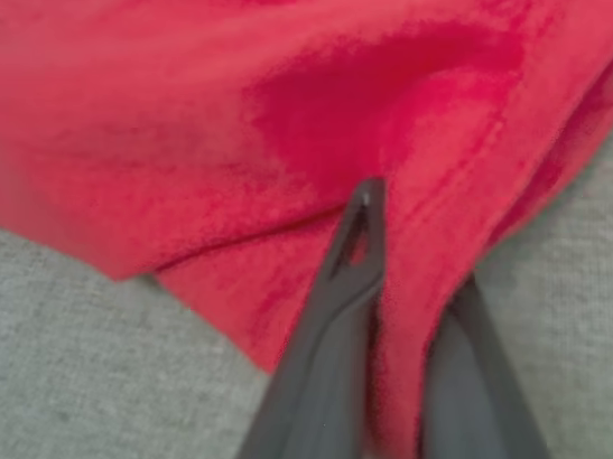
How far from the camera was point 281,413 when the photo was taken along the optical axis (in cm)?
6.5

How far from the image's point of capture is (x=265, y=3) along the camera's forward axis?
0.122 metres

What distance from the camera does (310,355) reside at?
0.231ft

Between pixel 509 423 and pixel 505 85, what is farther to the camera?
pixel 505 85

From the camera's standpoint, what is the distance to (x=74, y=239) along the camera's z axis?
0.405 feet

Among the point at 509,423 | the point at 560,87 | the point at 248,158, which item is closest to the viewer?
the point at 509,423

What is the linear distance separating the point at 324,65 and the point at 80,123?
0.052 metres

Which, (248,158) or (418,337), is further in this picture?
(248,158)

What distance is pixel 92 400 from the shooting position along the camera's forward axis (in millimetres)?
112

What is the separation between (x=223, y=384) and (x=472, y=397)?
5.2 cm

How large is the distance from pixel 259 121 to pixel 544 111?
0.165 feet

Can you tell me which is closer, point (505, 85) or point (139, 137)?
point (505, 85)

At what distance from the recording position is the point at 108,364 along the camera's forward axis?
114 millimetres

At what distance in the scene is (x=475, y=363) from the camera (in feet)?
0.209

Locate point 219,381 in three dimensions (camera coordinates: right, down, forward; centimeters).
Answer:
(-1.4, 2.6, 10.1)

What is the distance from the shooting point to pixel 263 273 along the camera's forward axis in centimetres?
10.2

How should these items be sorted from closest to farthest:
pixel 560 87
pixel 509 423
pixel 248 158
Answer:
pixel 509 423, pixel 560 87, pixel 248 158

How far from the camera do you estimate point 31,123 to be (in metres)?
0.122

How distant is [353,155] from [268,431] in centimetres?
5.2

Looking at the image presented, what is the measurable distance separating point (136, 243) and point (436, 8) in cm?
7.2

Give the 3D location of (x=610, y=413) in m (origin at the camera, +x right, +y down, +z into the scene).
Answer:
(0.041, 0.025, 0.072)

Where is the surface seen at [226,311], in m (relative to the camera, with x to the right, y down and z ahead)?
(-0.014, 0.014, 0.103)

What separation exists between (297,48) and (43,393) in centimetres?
8.3
